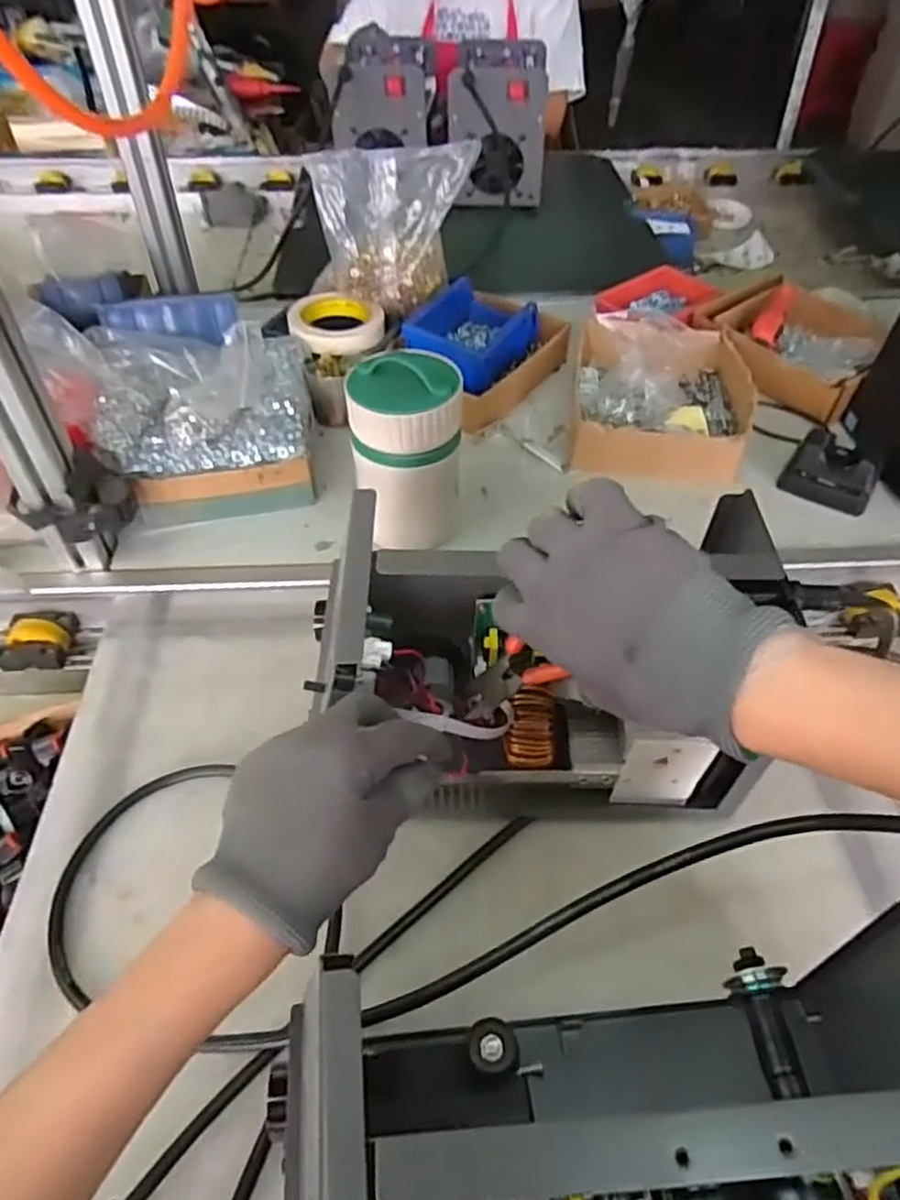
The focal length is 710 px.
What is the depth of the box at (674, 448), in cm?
78.1
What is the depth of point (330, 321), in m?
0.793
